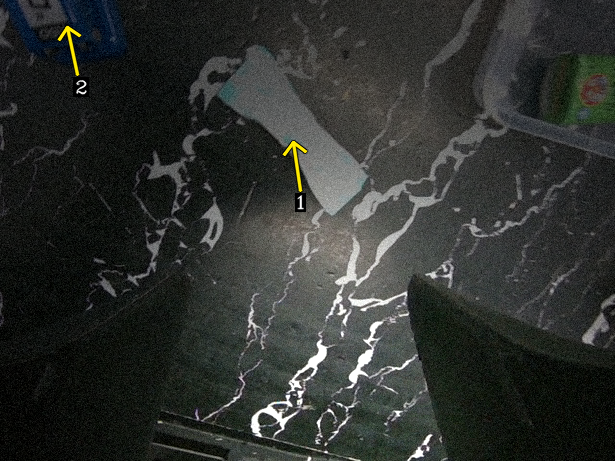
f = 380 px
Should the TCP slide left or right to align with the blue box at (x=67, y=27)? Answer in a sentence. To center on the blue box at (x=67, y=27), the arm must translate left.
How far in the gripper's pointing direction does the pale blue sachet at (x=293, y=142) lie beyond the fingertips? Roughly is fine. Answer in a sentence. Measured along the approach axis, the fingertips are short of the pale blue sachet at (x=293, y=142) by 8 centimetres.
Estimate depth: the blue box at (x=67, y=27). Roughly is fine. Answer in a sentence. Relative to the camera, the blue box at (x=67, y=27) sits at a depth of 14 centimetres.
